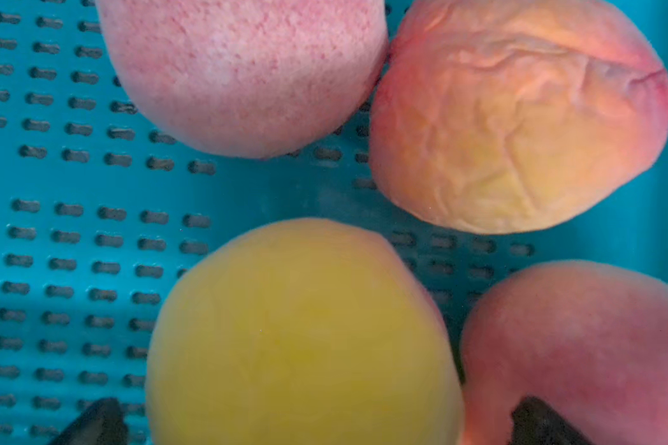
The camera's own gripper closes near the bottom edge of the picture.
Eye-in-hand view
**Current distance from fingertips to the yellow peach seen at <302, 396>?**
0.8 in, roughly.

